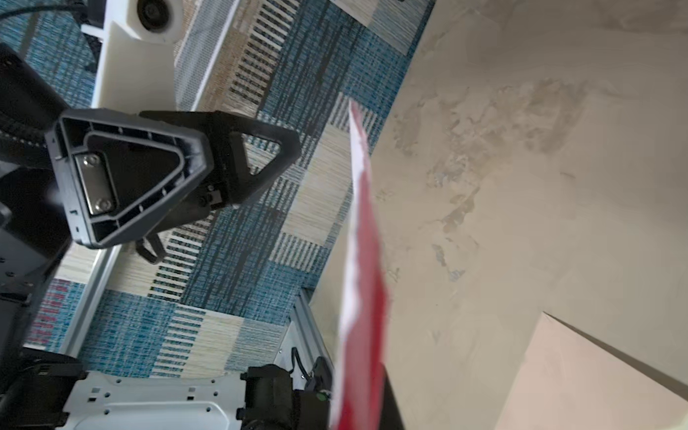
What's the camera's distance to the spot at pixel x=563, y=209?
Approximately 304 millimetres.
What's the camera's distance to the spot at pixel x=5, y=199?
Approximately 241 millimetres.
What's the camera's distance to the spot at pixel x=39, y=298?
Approximately 283 millimetres.
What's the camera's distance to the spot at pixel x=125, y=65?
Approximately 203 millimetres.
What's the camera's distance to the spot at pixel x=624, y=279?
Approximately 246 millimetres.
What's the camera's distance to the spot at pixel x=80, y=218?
Approximately 176 millimetres.
